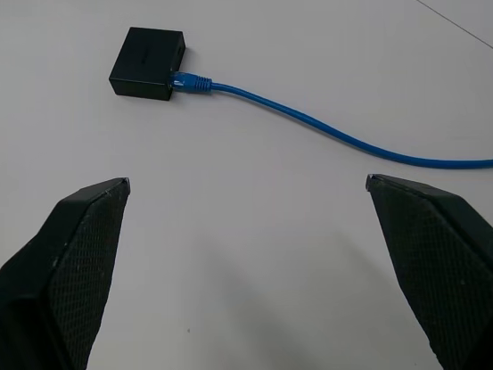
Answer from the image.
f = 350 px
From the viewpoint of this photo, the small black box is 256mm away.
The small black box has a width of 45mm.
